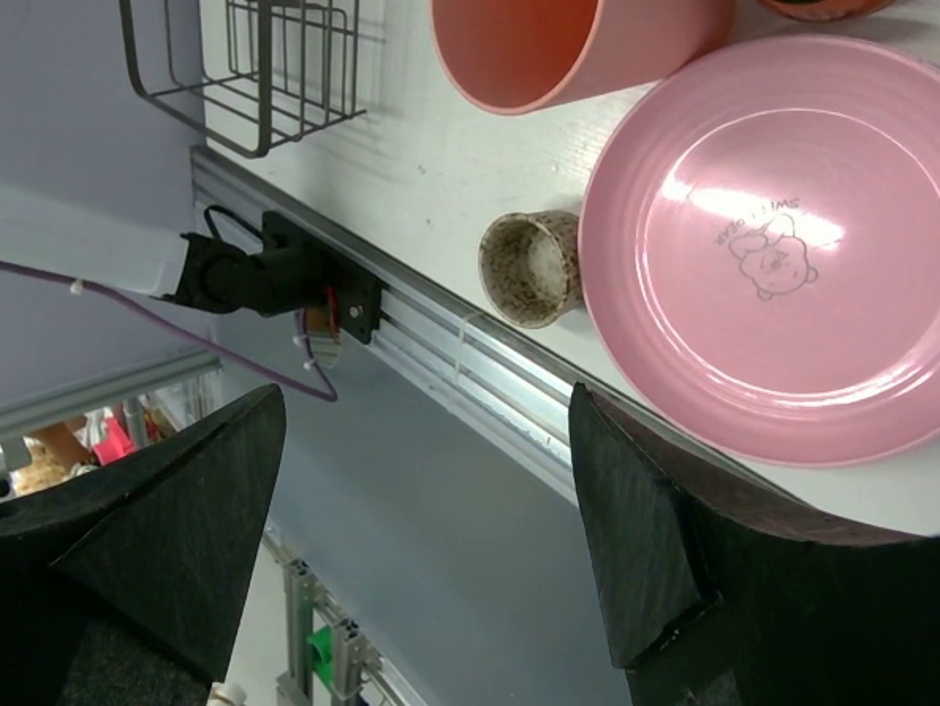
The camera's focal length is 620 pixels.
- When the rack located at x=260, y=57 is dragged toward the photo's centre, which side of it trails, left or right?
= left
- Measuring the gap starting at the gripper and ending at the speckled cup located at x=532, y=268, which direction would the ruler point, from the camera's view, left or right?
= right
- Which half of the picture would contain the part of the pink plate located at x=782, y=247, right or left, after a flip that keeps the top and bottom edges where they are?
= left
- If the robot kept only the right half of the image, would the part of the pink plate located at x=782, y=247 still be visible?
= yes
